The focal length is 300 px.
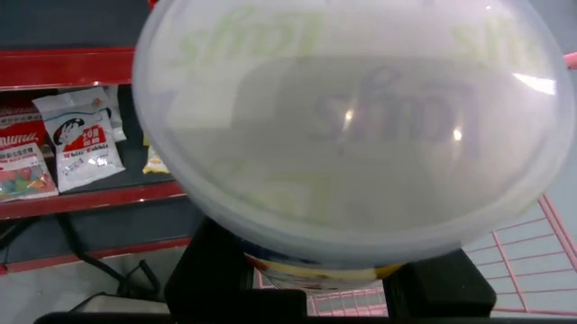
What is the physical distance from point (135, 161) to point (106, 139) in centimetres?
7.7

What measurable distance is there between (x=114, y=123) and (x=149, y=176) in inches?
5.91

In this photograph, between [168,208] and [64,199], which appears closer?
[64,199]

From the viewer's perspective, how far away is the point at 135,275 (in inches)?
41.36

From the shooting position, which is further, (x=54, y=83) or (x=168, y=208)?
(x=168, y=208)

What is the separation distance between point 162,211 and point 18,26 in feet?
2.669

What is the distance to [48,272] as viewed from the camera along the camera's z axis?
1.008 meters

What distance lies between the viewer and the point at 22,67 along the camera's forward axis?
0.298m

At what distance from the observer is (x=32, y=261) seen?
0.967 meters

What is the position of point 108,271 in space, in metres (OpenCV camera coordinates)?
(-0.602, 0.364, 1.022)

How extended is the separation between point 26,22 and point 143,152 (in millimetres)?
418

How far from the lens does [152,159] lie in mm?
679

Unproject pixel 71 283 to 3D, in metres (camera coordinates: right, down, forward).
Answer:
(-0.717, 0.398, 1.009)

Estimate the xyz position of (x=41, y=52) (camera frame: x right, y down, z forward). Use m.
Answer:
(-0.240, -0.112, 0.295)

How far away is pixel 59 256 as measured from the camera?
977mm

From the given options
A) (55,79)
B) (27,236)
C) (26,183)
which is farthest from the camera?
(27,236)

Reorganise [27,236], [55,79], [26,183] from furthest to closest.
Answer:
[27,236]
[26,183]
[55,79]

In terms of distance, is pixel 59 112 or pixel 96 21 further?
pixel 59 112

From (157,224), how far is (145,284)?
0.727 ft

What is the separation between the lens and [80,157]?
0.656 meters

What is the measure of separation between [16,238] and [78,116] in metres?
0.611

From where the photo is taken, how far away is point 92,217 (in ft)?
3.333

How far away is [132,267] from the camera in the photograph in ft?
3.469
